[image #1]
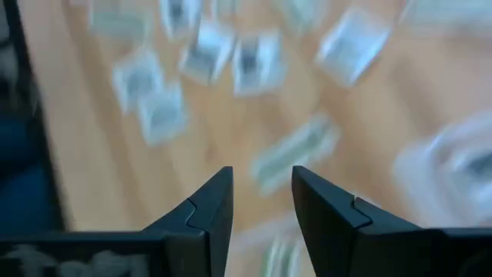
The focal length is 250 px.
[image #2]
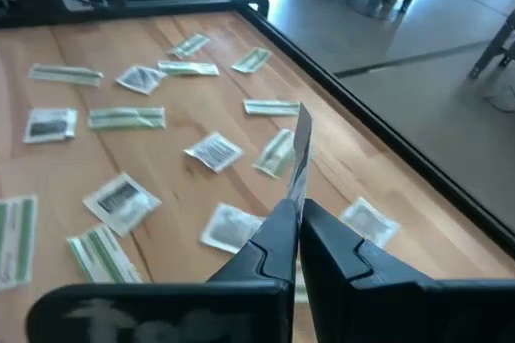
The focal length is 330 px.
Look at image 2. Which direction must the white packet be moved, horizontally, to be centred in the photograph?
right
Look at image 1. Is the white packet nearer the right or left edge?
right
